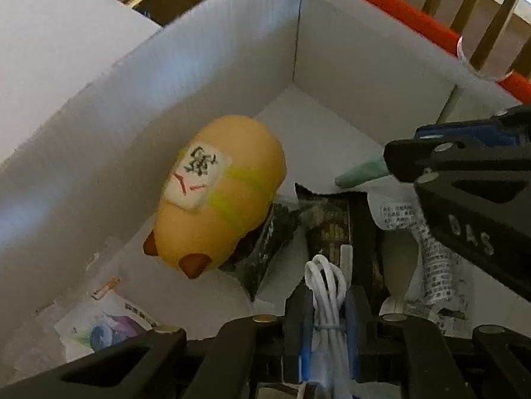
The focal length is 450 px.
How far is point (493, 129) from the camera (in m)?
0.152
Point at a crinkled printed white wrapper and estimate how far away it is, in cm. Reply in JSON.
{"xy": [436, 265], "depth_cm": 21.8}
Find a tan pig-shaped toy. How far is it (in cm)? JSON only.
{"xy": [220, 191], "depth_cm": 17.1}
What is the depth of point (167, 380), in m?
0.078
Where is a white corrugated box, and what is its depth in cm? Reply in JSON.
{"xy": [96, 152], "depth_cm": 16.6}
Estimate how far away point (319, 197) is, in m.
0.230
